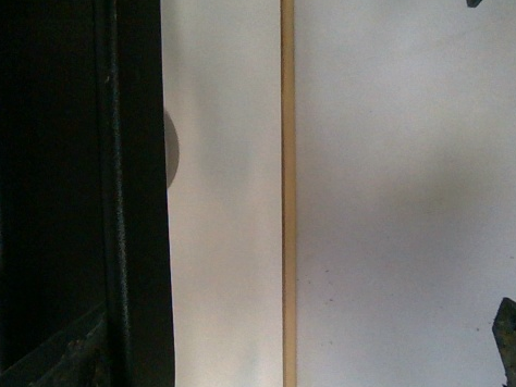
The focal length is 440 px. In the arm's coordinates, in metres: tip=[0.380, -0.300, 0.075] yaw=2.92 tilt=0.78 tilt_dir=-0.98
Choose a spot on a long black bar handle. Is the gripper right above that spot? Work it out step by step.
Long black bar handle: pixel (122, 180)
Spot straight below the gripper: (444, 266)
Offset right in the image ≈ -0.019 m
Offset up in the image ≈ 0.026 m
Image right, in the arm's axes = (cos(yaw), sin(yaw)) = (cos(2.92), sin(2.92)) = (-0.976, 0.220)
Image up, in the arm's axes = (-sin(yaw), cos(yaw)) = (-0.220, -0.976)
Move = offset right × image right + offset up × image up = -0.019 × (-0.976, 0.220) + 0.026 × (-0.220, -0.976) = (0.013, -0.030) m
Target = tip + move = (0.380, -0.300) + (0.013, -0.030) = (0.393, -0.330) m
Length of the move = √(0.013² + (-0.030)²) = 0.033 m
Lined up (within 0.02 m)? 0.033 ≥ 0.02, so no
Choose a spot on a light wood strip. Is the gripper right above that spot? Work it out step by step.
Light wood strip: pixel (287, 235)
Spot straight below the gripper: (444, 266)
Offset right in the image ≈ -0.080 m
Offset up in the image ≈ 0.012 m
Image right, in the arm's axes = (cos(yaw), sin(yaw)) = (cos(2.92), sin(2.92)) = (-0.976, 0.220)
Image up, in the arm's axes = (-sin(yaw), cos(yaw)) = (-0.220, -0.976)
Move = offset right × image right + offset up × image up = -0.080 × (-0.976, 0.220) + 0.012 × (-0.220, -0.976) = (0.075, -0.029) m
Target = tip + move = (0.380, -0.300) + (0.075, -0.029) = (0.455, -0.329) m
Length of the move = √(0.075² + (-0.029)²) = 0.080 m
Lined up (within 0.02 m)? 0.080 ≥ 0.02, so no
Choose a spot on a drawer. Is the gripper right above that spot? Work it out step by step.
Drawer: pixel (226, 235)
Spot straight below the gripper: (444, 266)
Offset right in the image ≈ -0.076 m
Offset up in the image ≈ 0.013 m
Image right, in the arm's axes = (cos(yaw), sin(yaw)) = (cos(2.92), sin(2.92)) = (-0.976, 0.220)
Image up, in the arm's axes = (-sin(yaw), cos(yaw)) = (-0.220, -0.976)
Move = offset right × image right + offset up × image up = -0.076 × (-0.976, 0.220) + 0.013 × (-0.220, -0.976) = (0.071, -0.029) m
Target = tip + move = (0.380, -0.300) + (0.071, -0.029) = (0.451, -0.329) m
Length of the move = √(0.071² + (-0.029)²) = 0.077 m
Lined up (within 0.02 m)? 0.077 ≥ 0.02, so no
